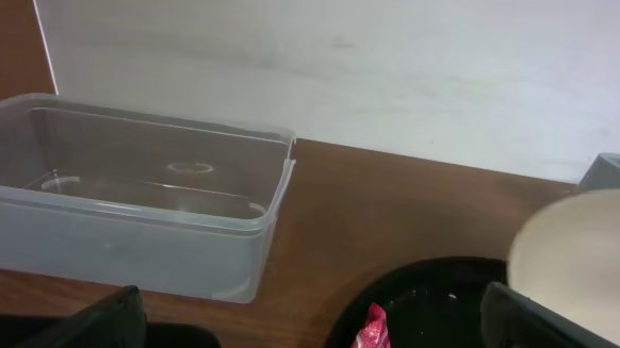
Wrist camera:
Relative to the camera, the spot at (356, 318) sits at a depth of 28.2 cm.
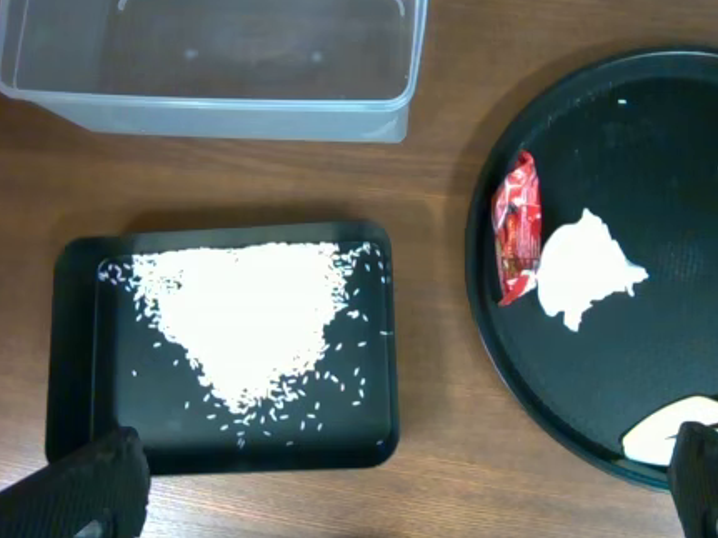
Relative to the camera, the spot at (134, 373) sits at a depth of 46.6 cm.
